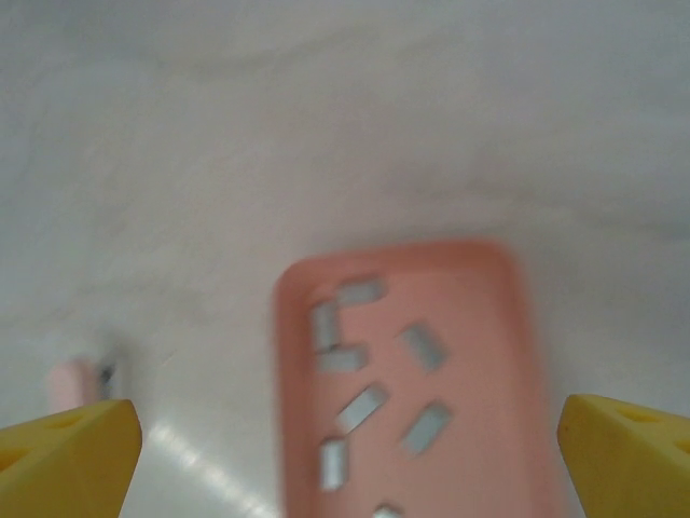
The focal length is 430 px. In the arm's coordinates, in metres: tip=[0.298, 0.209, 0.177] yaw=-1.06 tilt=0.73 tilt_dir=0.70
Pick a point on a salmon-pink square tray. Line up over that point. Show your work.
Salmon-pink square tray: pixel (487, 466)
Where the gripper would land: (392, 389)
Error right in the image ≈ 0.050 m
Error up in the image ≈ -0.041 m
Image right, in the arm's axes = (cos(yaw), sin(yaw)) = (cos(-1.06), sin(-1.06)) = (0.489, -0.872)
Image up, in the arm's axes = (-sin(yaw), cos(yaw)) = (0.872, 0.489)
Move = error right · image right + error up · image up = 0.050 · (0.489, -0.872) + (-0.041) · (0.872, 0.489) = (-0.011, -0.064) m
New position = tip + move = (0.298, 0.209) + (-0.011, -0.064) = (0.287, 0.145) m
Distance to move = √((-0.011)² + (-0.064)²) = 0.065 m
Lined up already (within 0.02 m)? 0.065 ≥ 0.02, so no
